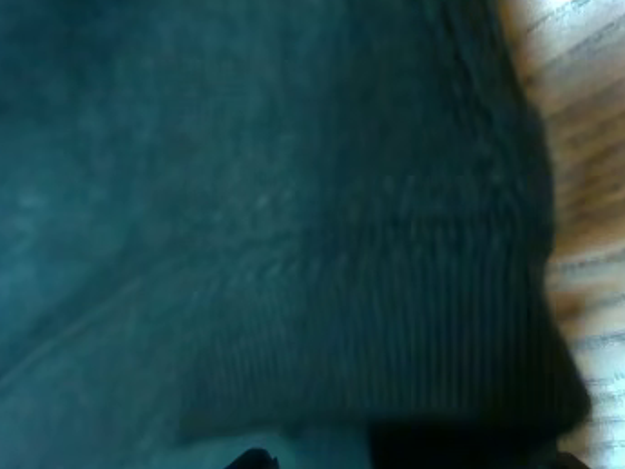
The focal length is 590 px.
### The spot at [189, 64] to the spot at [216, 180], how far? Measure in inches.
1.0in

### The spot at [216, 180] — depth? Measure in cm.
14.5cm.

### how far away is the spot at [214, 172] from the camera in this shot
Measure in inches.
Maybe 5.7in.

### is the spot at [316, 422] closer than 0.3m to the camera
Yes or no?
yes

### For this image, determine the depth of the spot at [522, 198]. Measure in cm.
About 11.8cm.

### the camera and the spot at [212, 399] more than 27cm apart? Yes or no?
no

